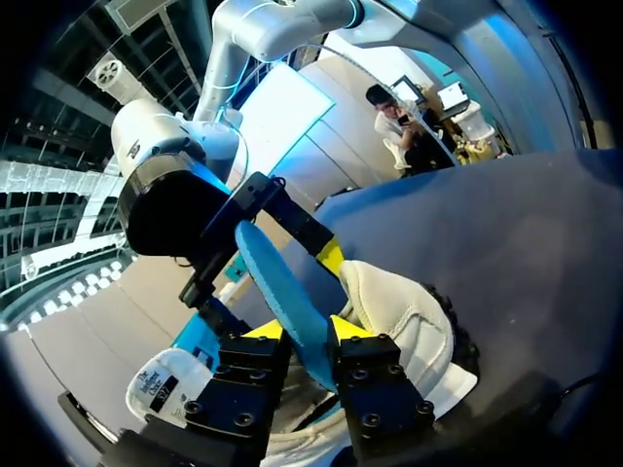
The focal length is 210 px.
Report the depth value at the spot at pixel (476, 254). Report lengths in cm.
Close to 16.0 cm.
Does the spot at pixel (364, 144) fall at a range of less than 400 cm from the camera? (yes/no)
yes
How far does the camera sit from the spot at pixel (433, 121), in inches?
The camera is 63.4 in from the spot at pixel (433, 121).
